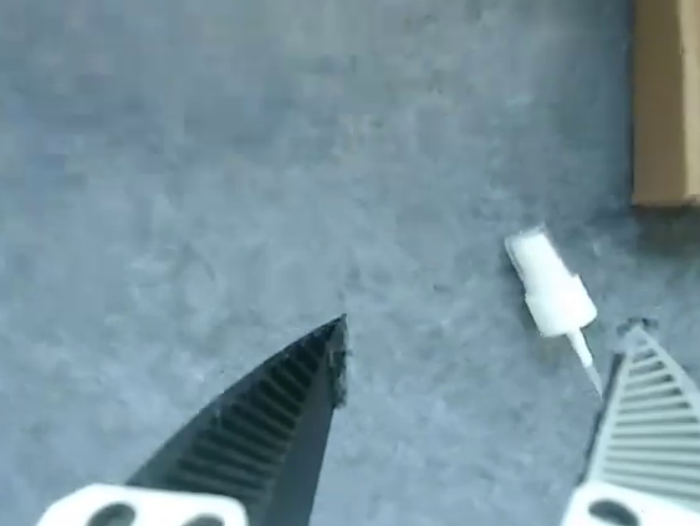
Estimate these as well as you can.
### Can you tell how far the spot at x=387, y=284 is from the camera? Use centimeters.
About 23.6 centimeters

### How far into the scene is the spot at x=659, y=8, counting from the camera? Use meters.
About 0.199 meters

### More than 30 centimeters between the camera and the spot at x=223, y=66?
Nope

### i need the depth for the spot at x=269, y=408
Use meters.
About 0.104 meters

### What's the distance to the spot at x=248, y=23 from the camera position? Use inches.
About 9.4 inches

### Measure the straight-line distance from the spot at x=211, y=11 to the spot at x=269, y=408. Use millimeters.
About 197 millimeters

